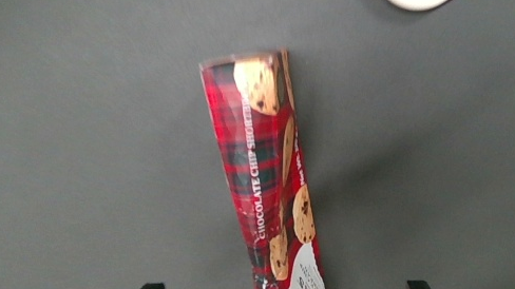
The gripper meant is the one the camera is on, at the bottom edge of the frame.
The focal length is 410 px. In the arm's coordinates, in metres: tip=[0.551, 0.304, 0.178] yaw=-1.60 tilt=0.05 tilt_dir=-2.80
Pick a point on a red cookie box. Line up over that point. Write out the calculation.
Red cookie box: at (268, 209)
Going straight down, the gripper lands at: (290, 193)
Offset right in the picture ≈ -0.011 m
Offset up in the picture ≈ 0.005 m, ignoring height (the point only appears below the landing spot because of the viewpoint)
Picture right, in the arm's axes = (cos(yaw), sin(yaw)) = (cos(-1.60), sin(-1.60)) = (-0.029, -1.000)
Picture up, in the arm's axes = (-sin(yaw), cos(yaw)) = (1.000, -0.029)
Move = offset right × picture right + offset up × picture up = -0.011 × (-0.029, -1.000) + 0.005 × (1.000, -0.029) = (0.005, 0.011) m
New position = tip + move = (0.551, 0.304) + (0.005, 0.011) = (0.556, 0.315) m
Length of the move = √(0.005² + 0.011²) = 0.012 m
Already lined up (within 0.02 m)? 0.012 < 0.02, so yes
